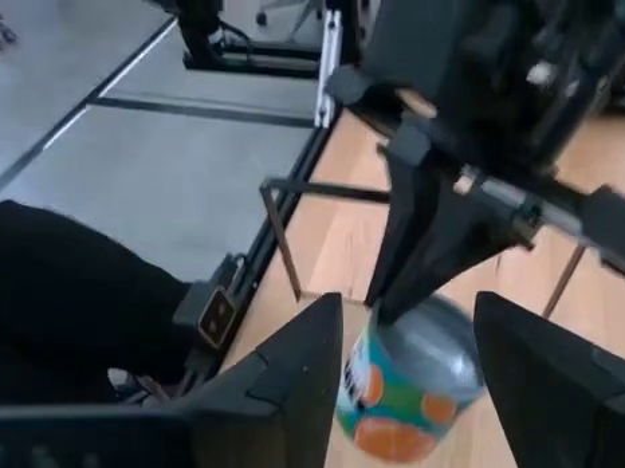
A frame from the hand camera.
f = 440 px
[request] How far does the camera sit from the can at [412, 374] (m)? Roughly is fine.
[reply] 0.19 m
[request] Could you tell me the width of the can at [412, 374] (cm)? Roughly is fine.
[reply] 5 cm
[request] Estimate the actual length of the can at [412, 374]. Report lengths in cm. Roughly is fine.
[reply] 8 cm
